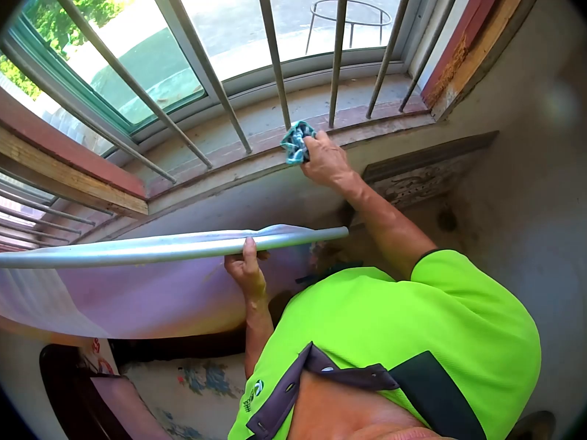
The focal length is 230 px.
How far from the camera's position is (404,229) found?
0.37 meters

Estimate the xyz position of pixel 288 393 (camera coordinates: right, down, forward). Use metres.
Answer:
(-0.006, 0.167, 0.171)

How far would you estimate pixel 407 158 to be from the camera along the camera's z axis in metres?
0.76

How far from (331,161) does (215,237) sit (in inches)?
10.26

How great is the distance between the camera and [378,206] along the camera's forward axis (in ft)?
1.27

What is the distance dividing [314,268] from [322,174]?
1.006 ft

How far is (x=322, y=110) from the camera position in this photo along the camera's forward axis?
1.810 ft

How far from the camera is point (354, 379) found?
146 millimetres

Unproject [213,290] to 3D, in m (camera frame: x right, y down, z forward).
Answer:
(-0.234, 0.206, 0.610)

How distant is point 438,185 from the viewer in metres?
1.18

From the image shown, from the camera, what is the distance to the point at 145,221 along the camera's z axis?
54.3cm

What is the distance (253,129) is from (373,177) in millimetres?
505

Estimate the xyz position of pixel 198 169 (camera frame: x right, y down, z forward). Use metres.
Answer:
(-0.237, -0.123, 0.519)

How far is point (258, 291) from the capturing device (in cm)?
41.4

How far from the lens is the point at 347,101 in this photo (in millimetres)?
573

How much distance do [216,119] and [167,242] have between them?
0.39 m

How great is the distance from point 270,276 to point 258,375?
81.9cm
